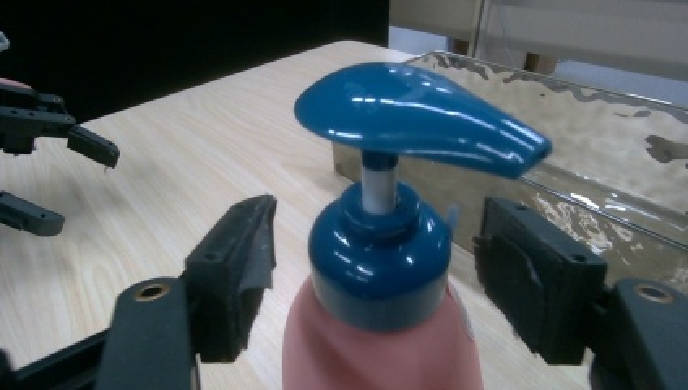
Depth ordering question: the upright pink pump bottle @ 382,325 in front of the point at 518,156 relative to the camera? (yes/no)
No
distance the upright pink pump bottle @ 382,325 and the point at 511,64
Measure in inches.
76.7 in
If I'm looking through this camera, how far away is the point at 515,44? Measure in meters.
1.559 m
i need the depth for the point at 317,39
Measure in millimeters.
1366 mm
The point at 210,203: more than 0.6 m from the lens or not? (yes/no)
No
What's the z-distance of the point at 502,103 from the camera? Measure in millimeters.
341 mm
